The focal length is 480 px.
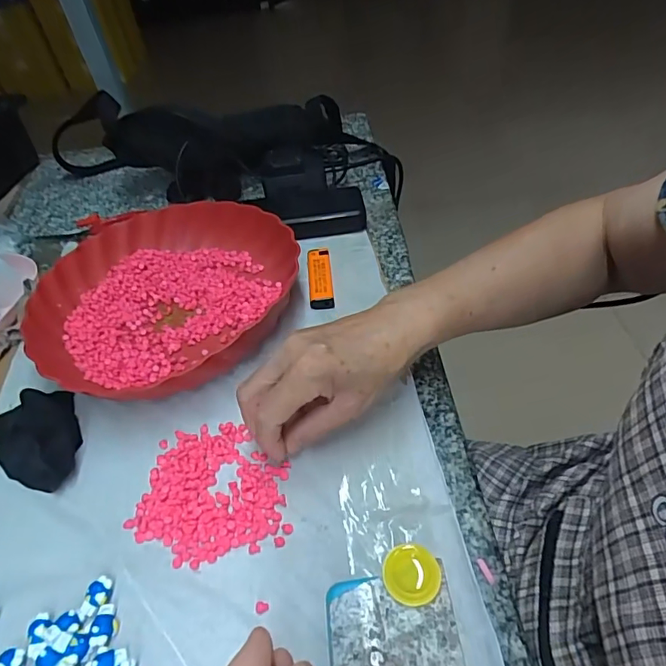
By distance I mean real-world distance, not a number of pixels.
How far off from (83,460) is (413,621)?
0.277 meters

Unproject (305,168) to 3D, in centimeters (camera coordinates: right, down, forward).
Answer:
(-3.3, -19.7, 57.1)

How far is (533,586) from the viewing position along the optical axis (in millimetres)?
351

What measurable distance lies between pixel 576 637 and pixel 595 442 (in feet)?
0.601

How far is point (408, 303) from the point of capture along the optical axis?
0.343m

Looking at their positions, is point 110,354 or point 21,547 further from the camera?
point 110,354

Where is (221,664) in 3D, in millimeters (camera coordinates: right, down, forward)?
(-63, 187, 268)

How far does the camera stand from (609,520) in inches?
10.01

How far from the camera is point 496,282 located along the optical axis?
35.7 cm

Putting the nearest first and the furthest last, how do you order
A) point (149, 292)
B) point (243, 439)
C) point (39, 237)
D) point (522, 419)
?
point (243, 439), point (149, 292), point (39, 237), point (522, 419)

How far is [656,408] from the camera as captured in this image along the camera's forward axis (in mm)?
241

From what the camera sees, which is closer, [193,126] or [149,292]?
[149,292]

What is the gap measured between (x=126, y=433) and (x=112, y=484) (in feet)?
0.138

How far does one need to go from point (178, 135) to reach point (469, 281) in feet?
1.302

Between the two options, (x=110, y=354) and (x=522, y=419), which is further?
(x=522, y=419)

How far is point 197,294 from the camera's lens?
476mm

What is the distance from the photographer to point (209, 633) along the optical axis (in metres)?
0.279

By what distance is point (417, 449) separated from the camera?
35.4 cm

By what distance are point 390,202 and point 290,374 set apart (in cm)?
35.7

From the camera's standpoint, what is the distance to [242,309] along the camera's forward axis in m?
0.454

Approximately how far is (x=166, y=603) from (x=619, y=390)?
0.669 meters

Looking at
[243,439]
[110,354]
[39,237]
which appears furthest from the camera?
[39,237]

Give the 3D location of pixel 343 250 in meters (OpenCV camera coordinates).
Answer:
(0.011, -0.090, 0.522)
